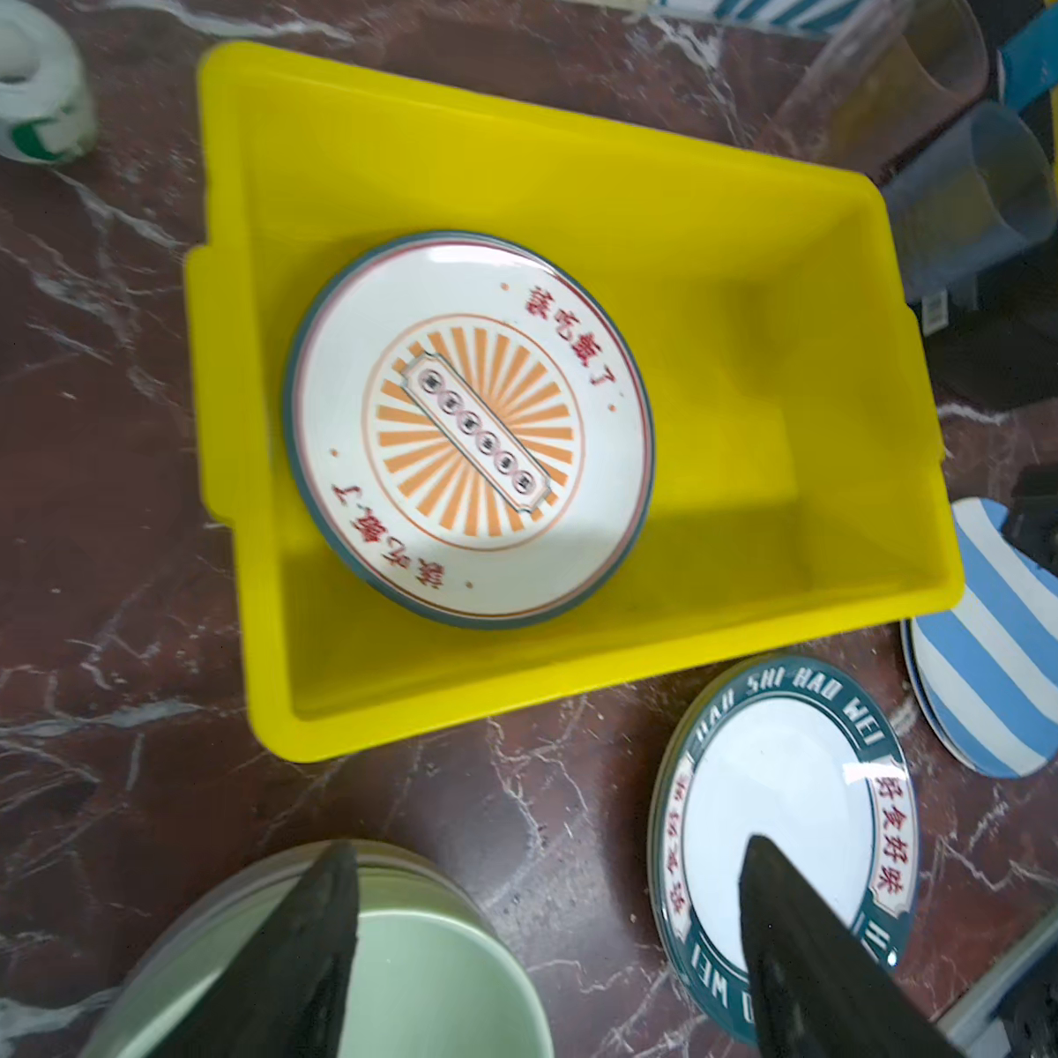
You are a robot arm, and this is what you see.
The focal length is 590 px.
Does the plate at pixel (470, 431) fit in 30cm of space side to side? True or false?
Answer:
True.
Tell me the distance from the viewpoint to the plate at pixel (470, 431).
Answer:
32.4cm.
